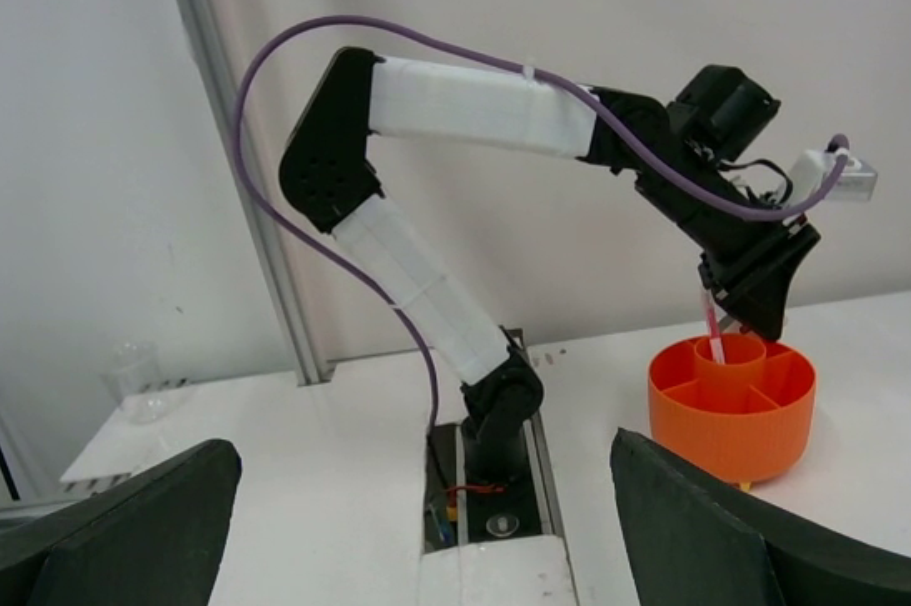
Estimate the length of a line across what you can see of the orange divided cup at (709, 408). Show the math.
Physical size ≈ 13.7 cm
Opposite edges: (650, 408), (811, 408)
Size in the image = 811 − 650 = 161 px
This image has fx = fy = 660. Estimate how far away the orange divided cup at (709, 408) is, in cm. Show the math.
Distance from the camera = focal length × physical size ÷ size in the image = 660 × 13.7 ÷ 161 = 56.2 cm
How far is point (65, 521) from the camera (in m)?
0.095
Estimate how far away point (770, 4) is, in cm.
75.3
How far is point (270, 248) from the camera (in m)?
0.845
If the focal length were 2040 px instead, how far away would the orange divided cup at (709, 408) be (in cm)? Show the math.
Distance from the camera = focal length × physical size ÷ size in the image = 2040 × 13.7 ÷ 161 = 173.6 cm
